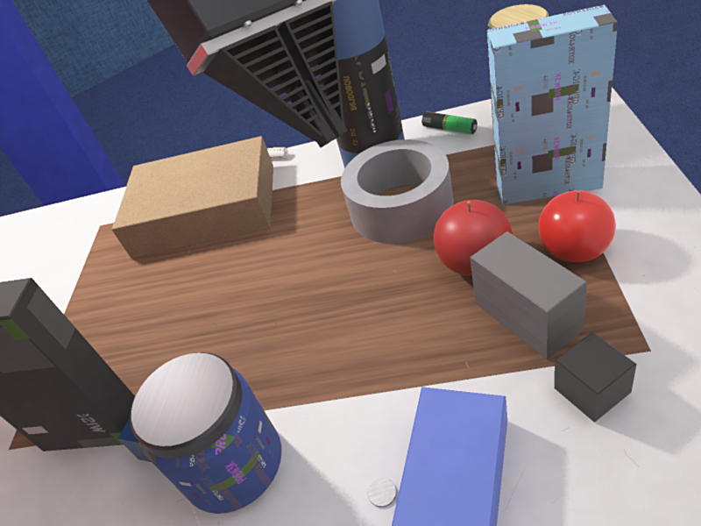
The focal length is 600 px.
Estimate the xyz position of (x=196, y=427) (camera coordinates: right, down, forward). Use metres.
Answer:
(-0.097, 0.104, 0.378)

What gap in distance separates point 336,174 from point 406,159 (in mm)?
104

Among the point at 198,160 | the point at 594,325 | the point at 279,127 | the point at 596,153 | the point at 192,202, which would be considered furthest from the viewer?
the point at 279,127

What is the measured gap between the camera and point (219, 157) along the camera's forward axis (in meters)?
0.700

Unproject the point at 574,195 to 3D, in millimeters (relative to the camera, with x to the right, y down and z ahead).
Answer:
(190, -58, 508)

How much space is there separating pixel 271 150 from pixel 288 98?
0.458m

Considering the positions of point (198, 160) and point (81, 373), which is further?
point (198, 160)

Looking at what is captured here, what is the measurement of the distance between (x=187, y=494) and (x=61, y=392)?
124 millimetres

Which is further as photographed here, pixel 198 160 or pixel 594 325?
pixel 198 160

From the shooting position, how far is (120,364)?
0.567 meters

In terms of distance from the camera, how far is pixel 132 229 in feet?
2.127

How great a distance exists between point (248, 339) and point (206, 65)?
31.7 centimetres

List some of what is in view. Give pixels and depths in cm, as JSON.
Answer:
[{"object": "box", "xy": [54, 375], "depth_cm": 42.9}]

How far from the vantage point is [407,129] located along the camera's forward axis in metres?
0.737

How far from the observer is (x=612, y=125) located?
65.3 centimetres

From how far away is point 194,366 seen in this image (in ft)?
1.360

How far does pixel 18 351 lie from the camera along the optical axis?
1.345 ft

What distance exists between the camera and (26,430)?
0.488 meters
